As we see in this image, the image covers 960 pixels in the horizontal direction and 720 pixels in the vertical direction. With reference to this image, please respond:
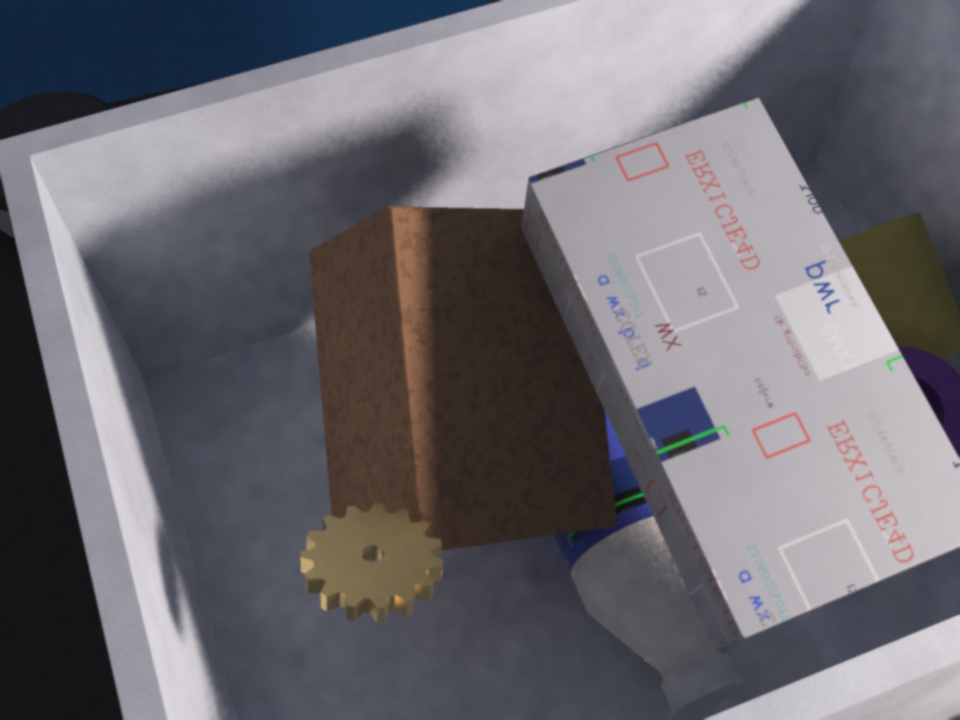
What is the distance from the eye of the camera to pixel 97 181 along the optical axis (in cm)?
46.0

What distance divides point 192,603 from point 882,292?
32.0 cm

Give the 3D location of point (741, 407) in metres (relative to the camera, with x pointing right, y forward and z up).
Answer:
(0.086, 0.383, -0.016)

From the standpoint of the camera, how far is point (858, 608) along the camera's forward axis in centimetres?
51.6

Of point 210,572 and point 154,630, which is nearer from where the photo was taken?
point 154,630

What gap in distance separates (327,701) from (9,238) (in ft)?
1.02

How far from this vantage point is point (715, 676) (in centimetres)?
45.7

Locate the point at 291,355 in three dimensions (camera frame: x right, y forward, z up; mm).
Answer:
(-94, 586, 2)

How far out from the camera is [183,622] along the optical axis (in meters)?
0.43

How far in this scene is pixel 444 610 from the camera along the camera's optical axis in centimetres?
51.8

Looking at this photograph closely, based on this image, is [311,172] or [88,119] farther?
[311,172]

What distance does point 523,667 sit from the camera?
1.654ft

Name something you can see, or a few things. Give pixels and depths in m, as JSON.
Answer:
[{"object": "box", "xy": [455, 380], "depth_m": 0.426}]

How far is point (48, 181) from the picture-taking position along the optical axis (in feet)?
1.48

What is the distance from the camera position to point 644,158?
414 millimetres

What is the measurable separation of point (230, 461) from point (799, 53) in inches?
13.15

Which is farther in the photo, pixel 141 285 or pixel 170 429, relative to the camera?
pixel 170 429

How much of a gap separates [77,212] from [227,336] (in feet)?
0.40
